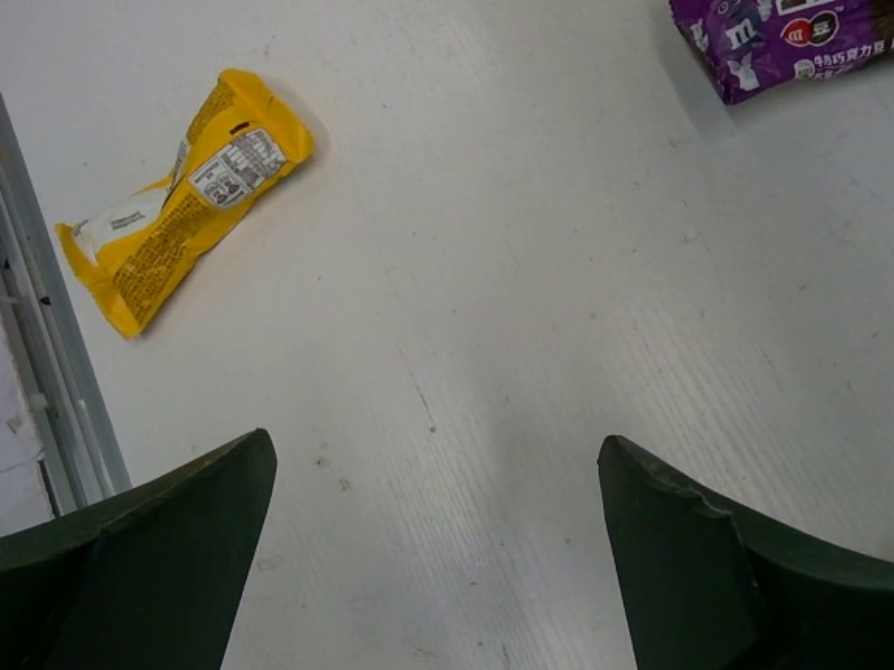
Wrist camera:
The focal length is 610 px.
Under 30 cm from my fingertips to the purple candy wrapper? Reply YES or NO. YES
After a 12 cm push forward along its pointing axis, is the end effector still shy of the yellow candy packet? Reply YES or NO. YES
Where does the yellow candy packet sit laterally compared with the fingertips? 12.3 cm left
